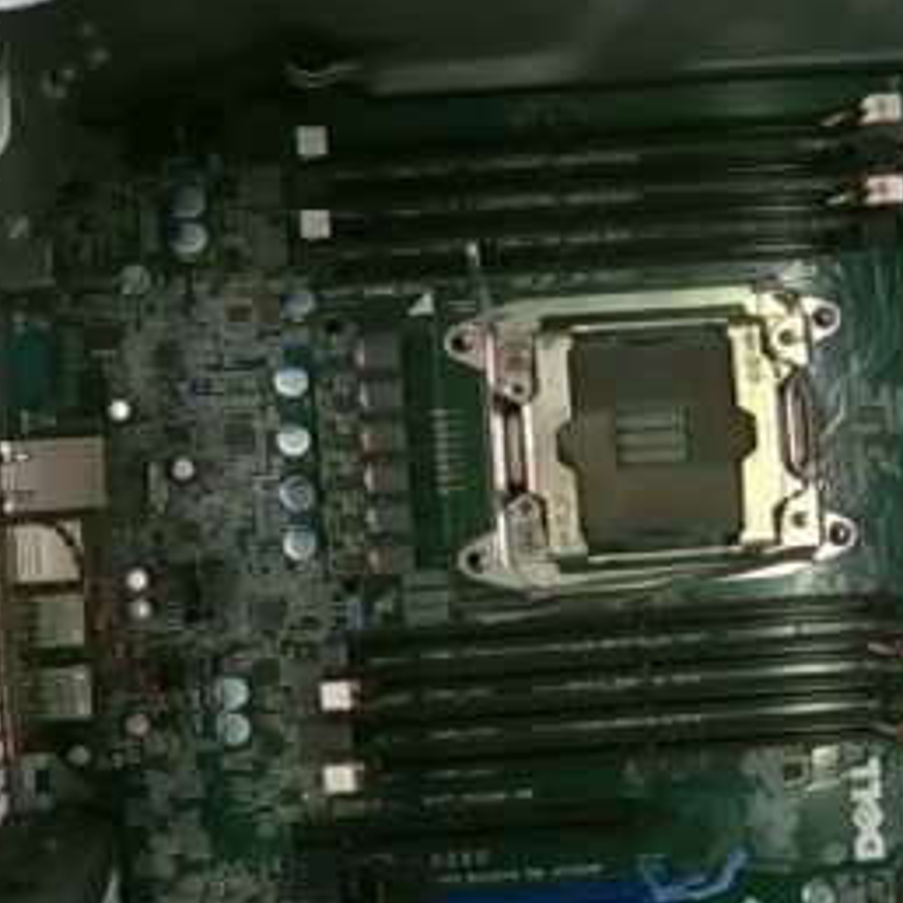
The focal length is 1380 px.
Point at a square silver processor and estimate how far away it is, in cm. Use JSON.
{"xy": [649, 414], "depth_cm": 35.2}
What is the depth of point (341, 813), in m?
0.352
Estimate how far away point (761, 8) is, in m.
0.308
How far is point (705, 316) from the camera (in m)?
0.353
